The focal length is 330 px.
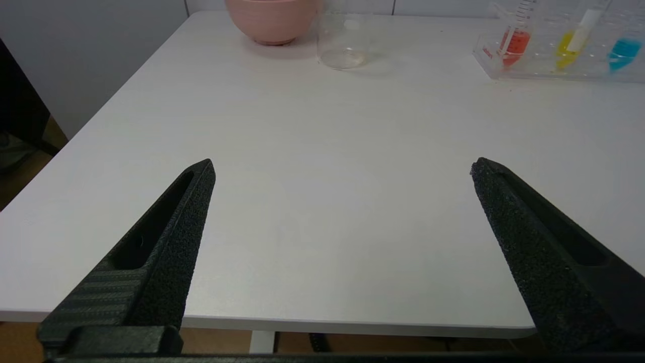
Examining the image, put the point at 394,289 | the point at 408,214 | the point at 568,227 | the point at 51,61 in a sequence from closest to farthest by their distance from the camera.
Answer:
the point at 568,227, the point at 394,289, the point at 408,214, the point at 51,61

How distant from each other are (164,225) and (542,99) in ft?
1.518

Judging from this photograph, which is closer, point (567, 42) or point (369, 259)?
point (369, 259)

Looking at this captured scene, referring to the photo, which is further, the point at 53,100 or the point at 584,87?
the point at 53,100

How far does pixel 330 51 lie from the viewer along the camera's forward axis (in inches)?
19.16

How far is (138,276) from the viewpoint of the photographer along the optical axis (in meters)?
0.071

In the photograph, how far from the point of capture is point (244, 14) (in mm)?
460

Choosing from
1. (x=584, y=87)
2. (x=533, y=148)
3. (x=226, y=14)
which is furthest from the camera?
(x=226, y=14)

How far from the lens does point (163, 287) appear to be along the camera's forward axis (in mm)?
79

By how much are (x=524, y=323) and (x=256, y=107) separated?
325 mm

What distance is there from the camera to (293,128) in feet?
1.167

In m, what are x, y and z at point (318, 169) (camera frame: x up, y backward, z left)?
(0.009, -0.309, 0.001)

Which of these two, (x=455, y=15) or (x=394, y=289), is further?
(x=455, y=15)

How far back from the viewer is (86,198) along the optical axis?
27.8 cm

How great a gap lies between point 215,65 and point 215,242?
308 millimetres

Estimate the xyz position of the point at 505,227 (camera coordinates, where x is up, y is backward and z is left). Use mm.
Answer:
(-15, -100, -57)

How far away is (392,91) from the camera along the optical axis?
41.2cm

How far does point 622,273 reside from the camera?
0.070 m

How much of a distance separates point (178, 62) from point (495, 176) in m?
0.474

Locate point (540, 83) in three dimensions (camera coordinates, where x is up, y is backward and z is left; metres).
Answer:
(0.127, -0.429, -0.295)

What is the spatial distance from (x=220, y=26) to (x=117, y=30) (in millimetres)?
276

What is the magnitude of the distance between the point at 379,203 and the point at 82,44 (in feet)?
2.515

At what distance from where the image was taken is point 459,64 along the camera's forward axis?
46.7 centimetres
